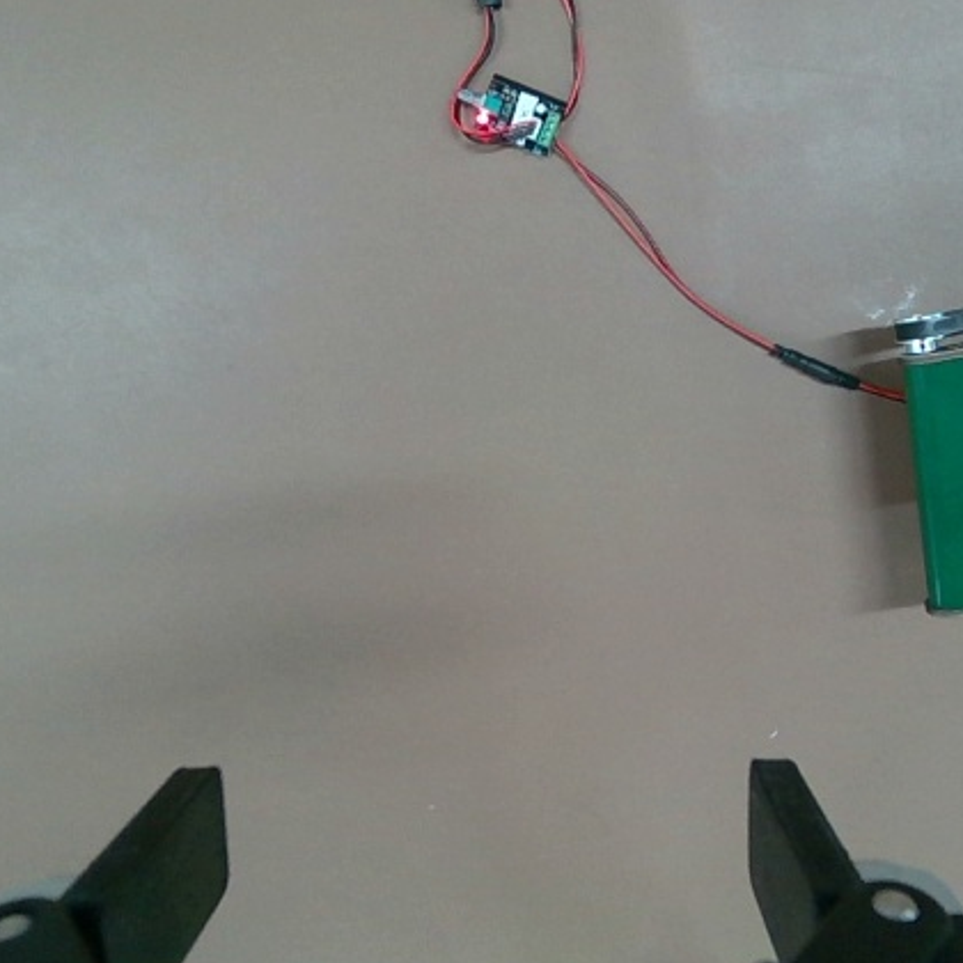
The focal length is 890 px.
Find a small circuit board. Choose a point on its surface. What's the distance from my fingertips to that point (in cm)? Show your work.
Where the fingertips would meet: at (492, 783), depth ≈ 16.4 cm
Small circuit board: at (528, 111), depth ≈ 54.3 cm
Ahead = object depth - fingertip depth = 54.3 - 16.4 = 37.9 cm
Right of the fingertips ≈ -0.2 cm
Down from the fingertips ≈ -26.8 cm
Total distance = √(ahead² + right² + down²) = √(37.9² + (-0.2)² + (-26.8)²) = 46.4 cm
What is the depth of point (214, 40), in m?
0.552
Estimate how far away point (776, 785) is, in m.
0.138
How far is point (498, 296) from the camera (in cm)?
57.4
